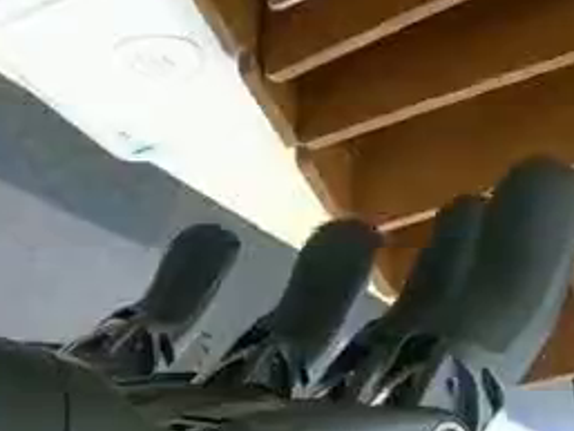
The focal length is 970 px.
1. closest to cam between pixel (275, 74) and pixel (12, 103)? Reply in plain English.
Pixel (275, 74), I think.
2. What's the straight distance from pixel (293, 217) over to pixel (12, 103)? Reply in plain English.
approx 50.5 inches
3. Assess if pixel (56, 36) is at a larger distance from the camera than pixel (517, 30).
yes
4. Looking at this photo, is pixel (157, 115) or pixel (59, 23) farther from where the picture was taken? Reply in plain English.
Pixel (157, 115).
